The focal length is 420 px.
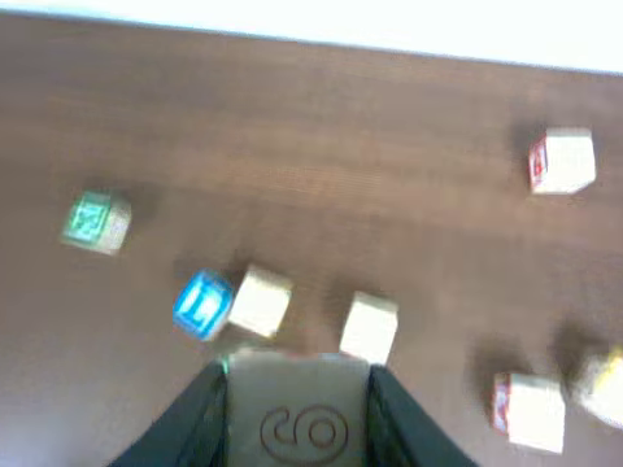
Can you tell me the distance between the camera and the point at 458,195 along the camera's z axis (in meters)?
0.33

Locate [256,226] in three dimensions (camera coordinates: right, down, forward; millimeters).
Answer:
(-44, -6, 337)

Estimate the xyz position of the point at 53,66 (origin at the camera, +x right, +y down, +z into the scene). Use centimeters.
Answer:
(-24.5, -15.9, 38.6)

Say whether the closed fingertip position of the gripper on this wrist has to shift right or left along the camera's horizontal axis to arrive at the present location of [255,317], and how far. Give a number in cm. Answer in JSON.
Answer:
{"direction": "left", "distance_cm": 3.5}

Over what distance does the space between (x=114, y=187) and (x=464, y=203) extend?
0.29 metres

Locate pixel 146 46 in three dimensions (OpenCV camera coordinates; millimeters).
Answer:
(-155, -176, 385)

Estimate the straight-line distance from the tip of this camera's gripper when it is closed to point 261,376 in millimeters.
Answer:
11

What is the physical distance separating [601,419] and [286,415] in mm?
298

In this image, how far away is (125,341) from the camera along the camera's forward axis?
320 millimetres

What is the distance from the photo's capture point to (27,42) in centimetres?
39.5

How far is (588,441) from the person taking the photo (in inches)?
11.27

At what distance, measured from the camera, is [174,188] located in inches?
13.71

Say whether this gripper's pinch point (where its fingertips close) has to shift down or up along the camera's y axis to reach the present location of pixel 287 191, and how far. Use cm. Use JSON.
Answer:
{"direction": "up", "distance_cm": 6.9}

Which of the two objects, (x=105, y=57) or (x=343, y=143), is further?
(x=105, y=57)

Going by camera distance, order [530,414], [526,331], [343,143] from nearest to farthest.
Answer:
1. [530,414]
2. [526,331]
3. [343,143]

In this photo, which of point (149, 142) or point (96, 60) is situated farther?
point (96, 60)

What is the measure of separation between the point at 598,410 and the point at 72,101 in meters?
0.48

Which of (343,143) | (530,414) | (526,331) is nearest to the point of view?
(530,414)

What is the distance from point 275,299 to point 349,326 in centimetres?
5.3

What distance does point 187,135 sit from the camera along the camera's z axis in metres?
0.36

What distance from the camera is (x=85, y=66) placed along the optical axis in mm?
384

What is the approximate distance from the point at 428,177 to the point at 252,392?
0.28 meters

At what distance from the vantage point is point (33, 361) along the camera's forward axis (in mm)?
320

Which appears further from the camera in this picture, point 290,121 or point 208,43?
point 208,43

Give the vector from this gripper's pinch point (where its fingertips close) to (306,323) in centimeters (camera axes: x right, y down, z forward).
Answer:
(0.1, 3.3, 22.1)

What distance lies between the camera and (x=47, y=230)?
1.137ft
